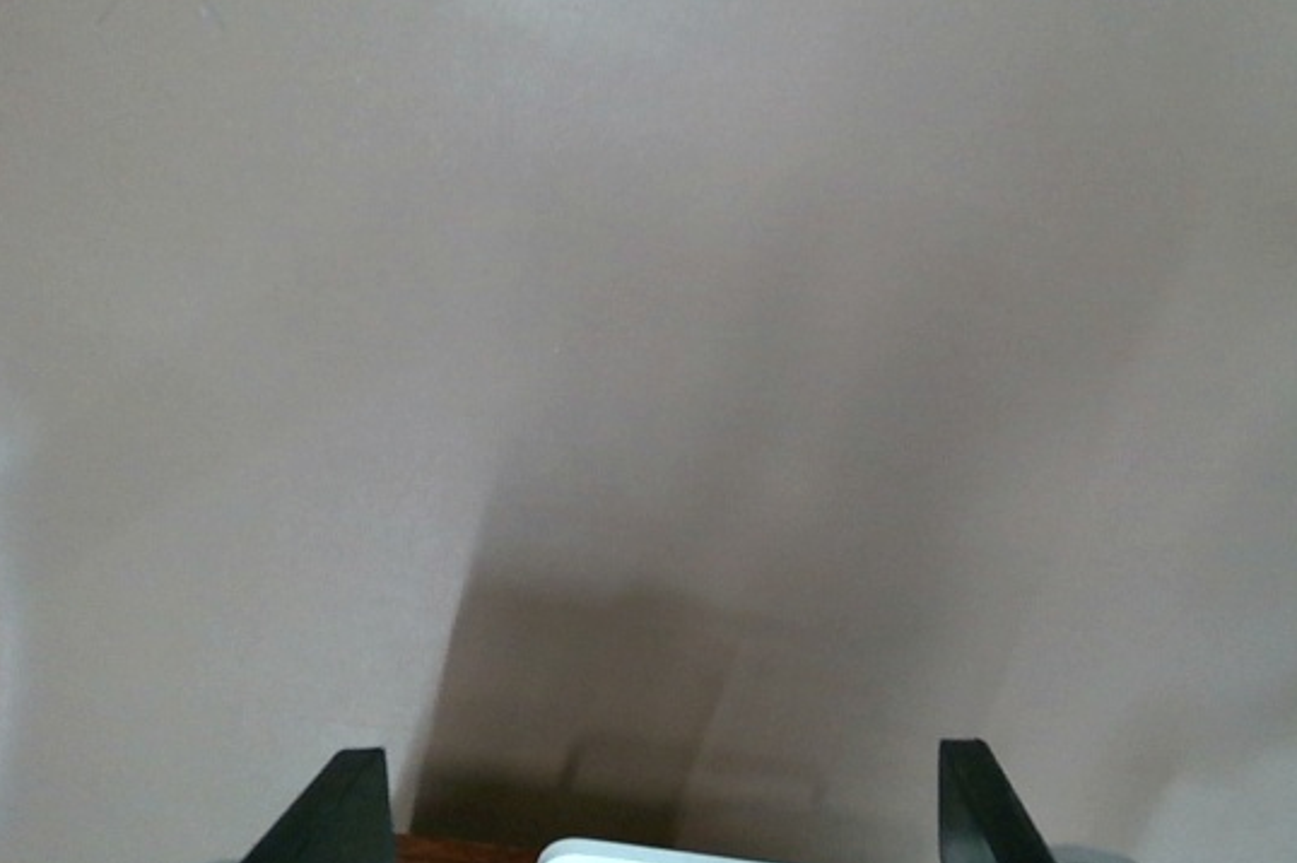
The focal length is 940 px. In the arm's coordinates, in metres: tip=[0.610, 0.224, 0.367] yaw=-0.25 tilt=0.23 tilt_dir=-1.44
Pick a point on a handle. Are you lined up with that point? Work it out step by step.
Handle: pixel (603, 856)
Spot straight below the gripper: (643, 314)
Gap right in the image: about -0.031 m
Gap up in the image: about -0.235 m
Image right, in the arm's axes = (cos(yaw), sin(yaw)) = (cos(-0.25), sin(-0.25)) = (0.969, -0.247)
Image up, in the arm's axes = (-sin(yaw), cos(yaw)) = (0.247, 0.969)
Move = gap right * image right + gap up * image up = -0.031 * (0.969, -0.247) + (-0.235) * (0.247, 0.969) = (-0.088, -0.220) m
Goal = tip + move = (0.610, 0.224) + (-0.088, -0.220) = (0.522, 0.004) m
Length of the move = sqrt((-0.088)^2 + (-0.220)^2) = 0.237 m
Lined up (within 0.02 m)? 0.237 >= 0.02, so no
